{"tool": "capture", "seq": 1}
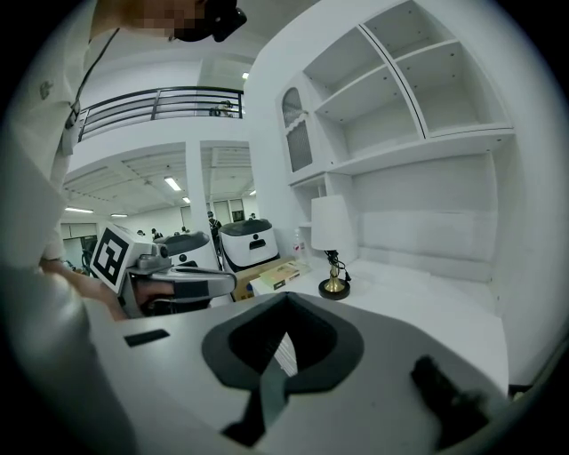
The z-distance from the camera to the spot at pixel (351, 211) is 700 mm.
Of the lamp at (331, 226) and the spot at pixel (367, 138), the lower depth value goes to the lamp at (331, 226).
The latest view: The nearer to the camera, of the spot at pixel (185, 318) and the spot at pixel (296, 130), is the spot at pixel (185, 318).
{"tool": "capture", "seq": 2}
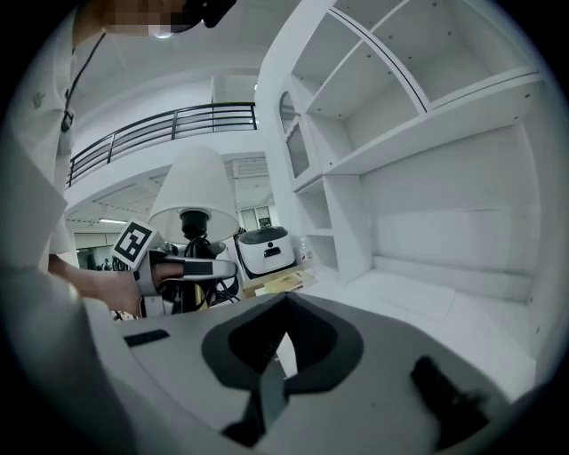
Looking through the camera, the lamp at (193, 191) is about 179 mm away.
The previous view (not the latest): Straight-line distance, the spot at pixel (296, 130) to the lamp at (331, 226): 604 mm.
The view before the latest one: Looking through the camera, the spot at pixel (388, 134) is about 481 mm away.
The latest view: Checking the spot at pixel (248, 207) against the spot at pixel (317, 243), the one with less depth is the spot at pixel (317, 243).
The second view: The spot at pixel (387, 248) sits 562 mm from the camera.
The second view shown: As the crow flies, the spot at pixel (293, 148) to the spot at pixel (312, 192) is 276 mm.
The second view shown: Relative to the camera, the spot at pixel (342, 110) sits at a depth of 508 mm.
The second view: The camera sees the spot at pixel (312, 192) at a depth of 794 mm.
